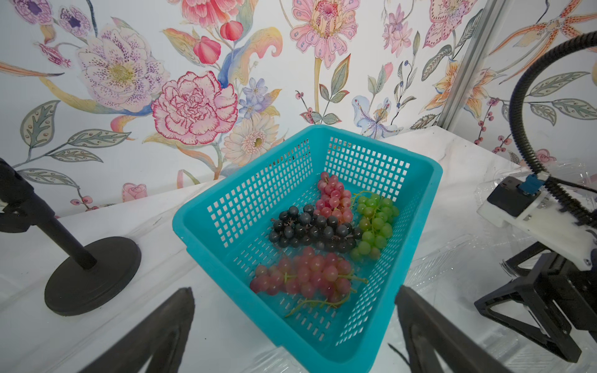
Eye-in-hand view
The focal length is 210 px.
1. From the camera's perspective, does the grapes @ (322, 232) sit right or left of the hand?
right
2. From the gripper's fingertips, is the teal basket @ (258, 193) at most 9 inches away in a straight line? Yes or no?
no
3. If the gripper travels 10 inches the way it's pointing, do its fingertips stop short of the point level with the grapes @ (322, 232)? Yes or no?
no
